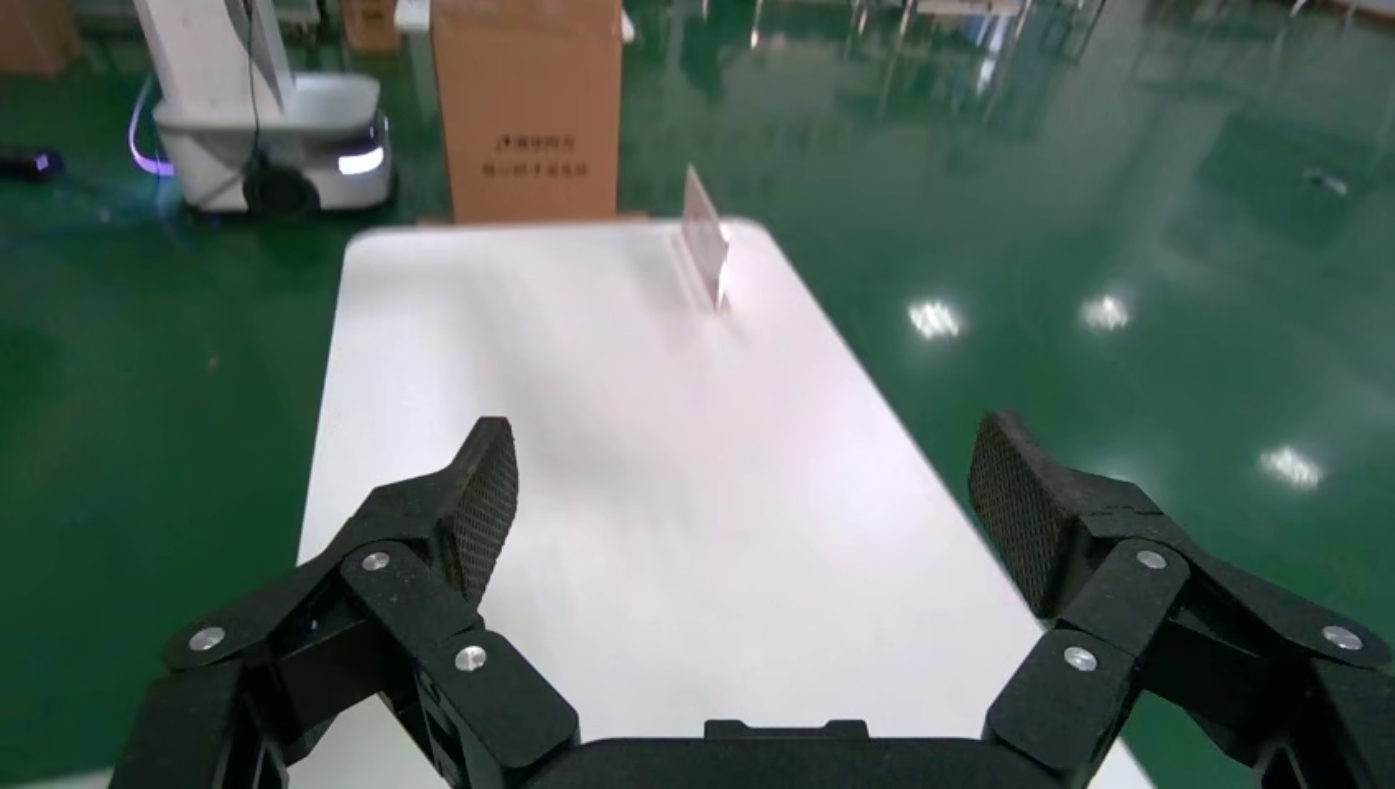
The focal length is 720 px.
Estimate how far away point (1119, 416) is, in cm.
161.5
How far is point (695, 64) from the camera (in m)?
3.39
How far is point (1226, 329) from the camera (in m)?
1.90
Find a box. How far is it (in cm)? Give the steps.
Pixel: (525, 50)
Edge pixels: (441, 110), (619, 110)
Size in the image = 619 - 441 = 178 px
Actual size ≈ 36.0 cm
Depth = focal length * actual size / size in the image = 720 * 36.0 / 178 = 145.6 cm
